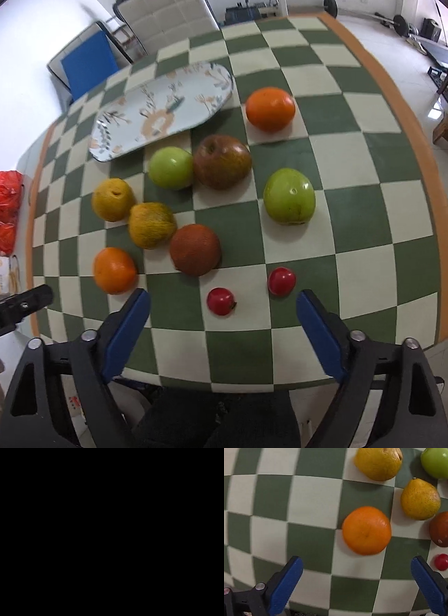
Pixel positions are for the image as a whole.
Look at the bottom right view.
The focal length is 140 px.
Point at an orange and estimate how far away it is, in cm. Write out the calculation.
Pixel: (366, 530)
Opposite edges: (349, 514), (384, 549)
Size in pixels = sqrt((384 - 349)**2 + (549 - 514)**2) = 49 px
Real size ~ 6.4 cm
Depth = focal length * real size / size in pixels = 140 * 6.4 / 49 = 18.3 cm
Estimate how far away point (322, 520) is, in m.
0.203
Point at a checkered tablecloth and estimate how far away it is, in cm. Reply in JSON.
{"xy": [274, 498], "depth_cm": 20.0}
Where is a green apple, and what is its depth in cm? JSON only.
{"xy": [438, 460], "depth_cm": 15.6}
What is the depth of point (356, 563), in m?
0.207
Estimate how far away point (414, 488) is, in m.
0.163
